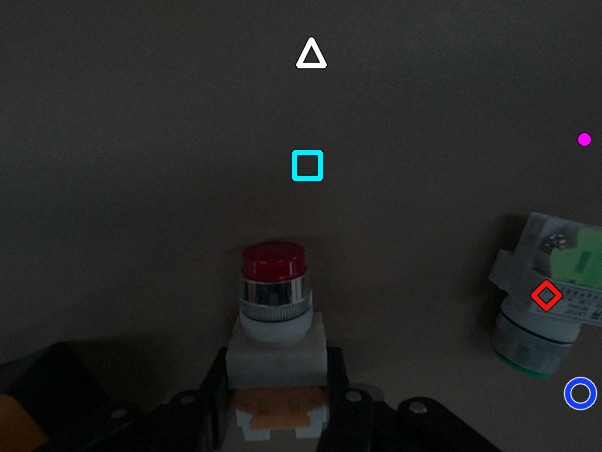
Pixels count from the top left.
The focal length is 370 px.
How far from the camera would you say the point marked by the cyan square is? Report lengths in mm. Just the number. 141
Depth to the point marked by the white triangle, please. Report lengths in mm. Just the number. 130
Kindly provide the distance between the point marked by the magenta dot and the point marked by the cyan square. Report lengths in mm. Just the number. 112
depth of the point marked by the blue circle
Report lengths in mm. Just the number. 181
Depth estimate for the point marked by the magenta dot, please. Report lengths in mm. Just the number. 145
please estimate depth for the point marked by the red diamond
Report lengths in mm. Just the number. 131
